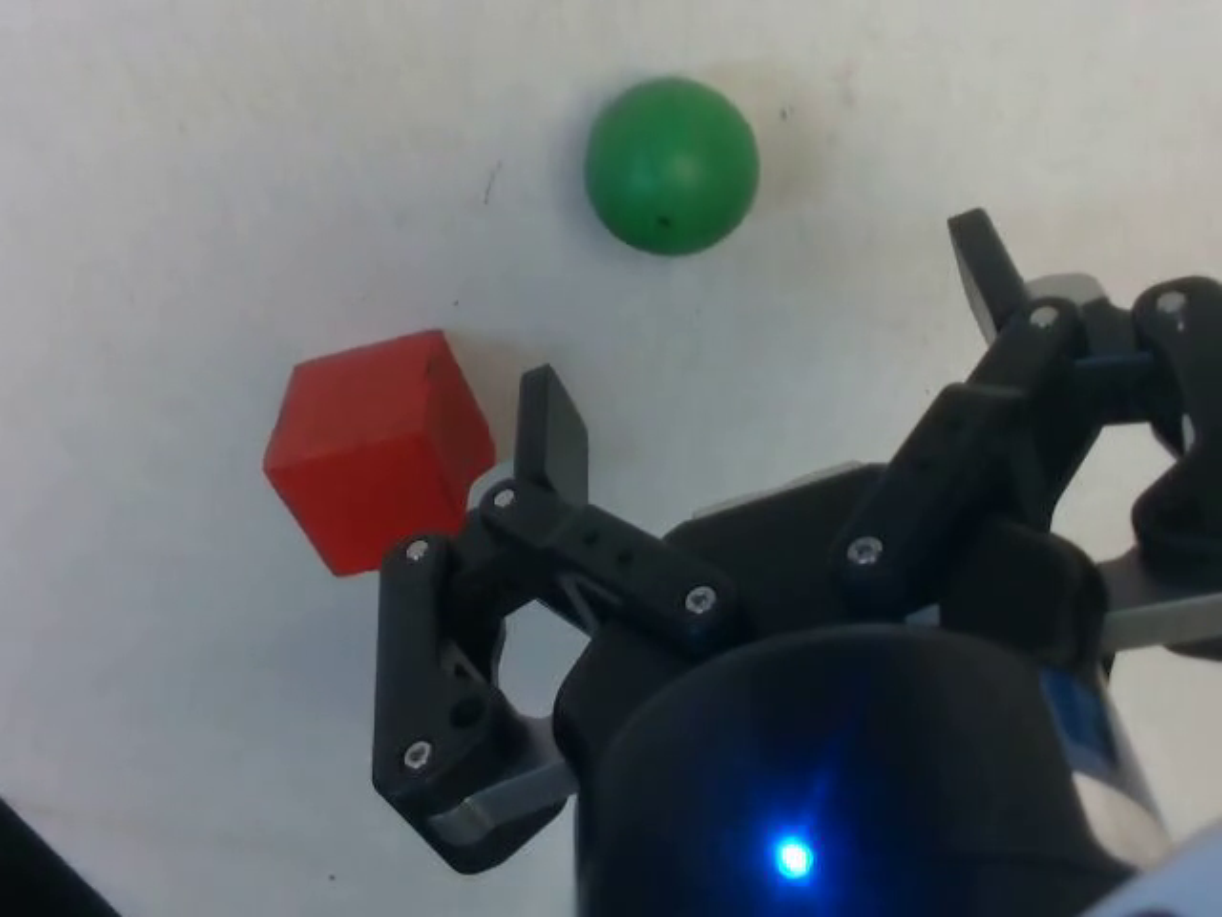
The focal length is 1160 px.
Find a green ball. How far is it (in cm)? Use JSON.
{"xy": [673, 163], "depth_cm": 27.9}
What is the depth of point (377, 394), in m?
0.338
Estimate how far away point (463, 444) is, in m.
0.351
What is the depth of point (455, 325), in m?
0.356
